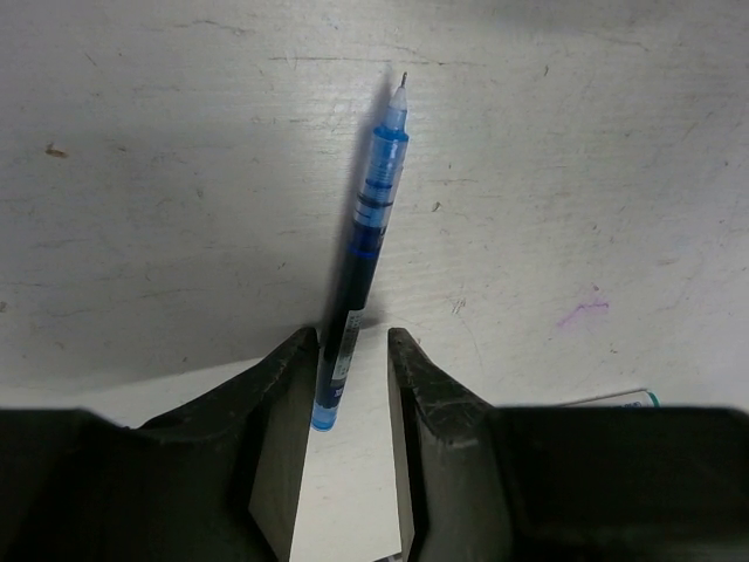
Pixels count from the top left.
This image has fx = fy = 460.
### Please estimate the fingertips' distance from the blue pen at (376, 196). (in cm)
Approximately 5.1 centimeters

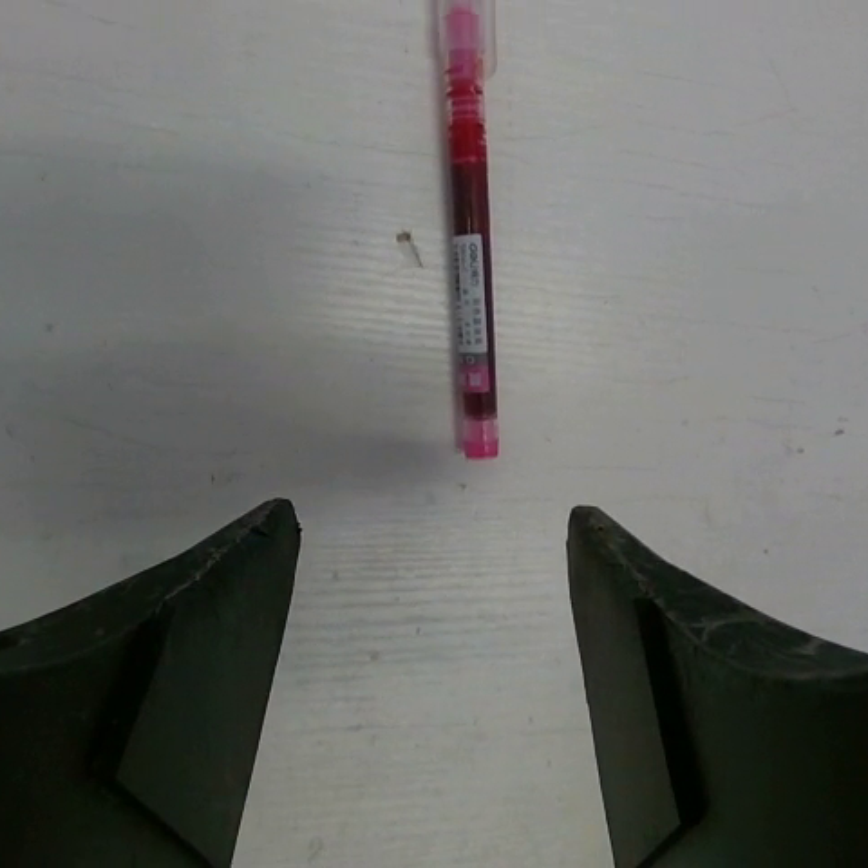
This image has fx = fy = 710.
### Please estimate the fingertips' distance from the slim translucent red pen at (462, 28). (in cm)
Approximately 11.9 centimeters

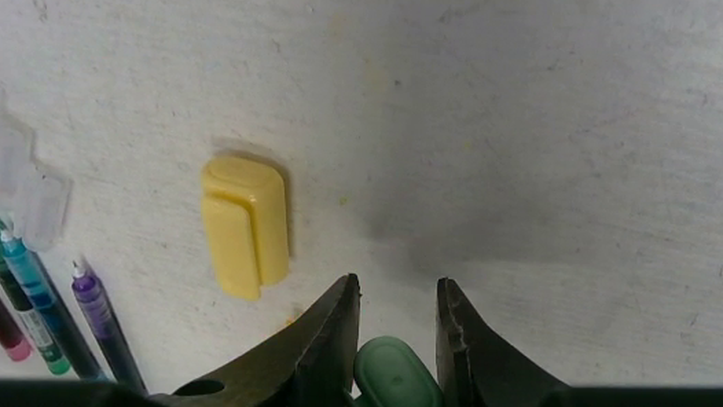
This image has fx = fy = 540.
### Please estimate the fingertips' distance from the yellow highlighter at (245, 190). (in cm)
Approximately 5.0 centimeters

